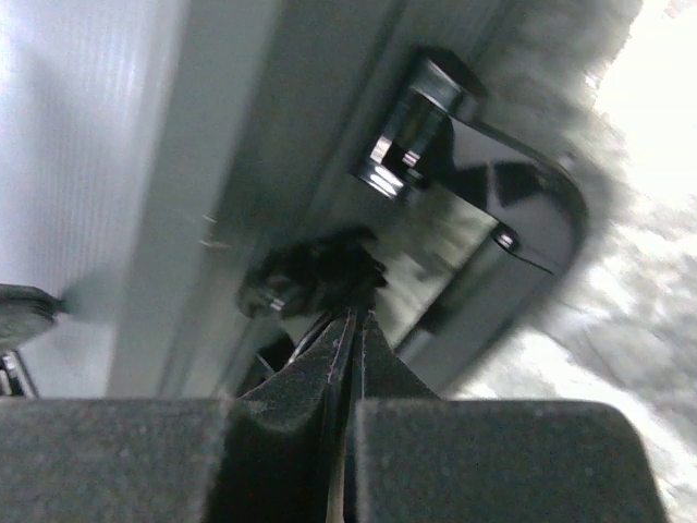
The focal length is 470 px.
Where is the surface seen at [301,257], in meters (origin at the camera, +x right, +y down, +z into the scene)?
(-0.014, -0.001, 0.140)

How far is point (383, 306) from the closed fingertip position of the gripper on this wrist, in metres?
0.050

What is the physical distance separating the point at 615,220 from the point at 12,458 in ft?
0.460

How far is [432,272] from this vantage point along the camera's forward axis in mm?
177

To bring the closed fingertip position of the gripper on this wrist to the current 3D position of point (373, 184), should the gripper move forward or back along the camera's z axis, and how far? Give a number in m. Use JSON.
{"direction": "back", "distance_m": 0.026}

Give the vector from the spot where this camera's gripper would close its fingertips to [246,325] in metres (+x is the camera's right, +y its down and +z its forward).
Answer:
(-0.035, 0.002, 0.004)

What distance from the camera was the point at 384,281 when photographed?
15.8 centimetres

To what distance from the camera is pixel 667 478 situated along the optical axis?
0.135m

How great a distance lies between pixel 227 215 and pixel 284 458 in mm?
72

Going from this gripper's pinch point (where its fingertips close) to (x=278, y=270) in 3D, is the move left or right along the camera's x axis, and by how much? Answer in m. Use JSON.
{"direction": "left", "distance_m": 0.023}

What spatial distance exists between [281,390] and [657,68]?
12.0 centimetres

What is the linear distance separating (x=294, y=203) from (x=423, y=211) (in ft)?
0.222

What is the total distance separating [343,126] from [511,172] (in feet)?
0.143

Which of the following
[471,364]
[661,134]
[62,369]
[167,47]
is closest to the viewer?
[167,47]

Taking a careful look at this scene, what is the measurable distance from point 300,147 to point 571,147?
8.1 cm

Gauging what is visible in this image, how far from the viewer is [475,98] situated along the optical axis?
0.109m

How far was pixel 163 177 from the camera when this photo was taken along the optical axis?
0.104 metres

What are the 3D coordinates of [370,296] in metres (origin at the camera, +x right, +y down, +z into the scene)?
(0.008, 0.012, 0.157)

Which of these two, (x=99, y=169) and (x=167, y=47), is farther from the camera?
(x=99, y=169)

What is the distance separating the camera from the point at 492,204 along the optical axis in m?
0.122

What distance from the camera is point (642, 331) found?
5.15 inches

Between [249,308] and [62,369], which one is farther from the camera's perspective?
[62,369]

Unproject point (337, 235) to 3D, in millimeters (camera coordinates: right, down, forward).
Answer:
(-3, -8, 147)

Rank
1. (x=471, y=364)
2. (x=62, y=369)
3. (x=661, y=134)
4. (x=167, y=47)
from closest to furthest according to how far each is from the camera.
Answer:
1. (x=167, y=47)
2. (x=661, y=134)
3. (x=471, y=364)
4. (x=62, y=369)

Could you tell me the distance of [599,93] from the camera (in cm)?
12.5

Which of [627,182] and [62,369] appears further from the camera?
[62,369]

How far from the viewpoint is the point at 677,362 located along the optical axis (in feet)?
0.414
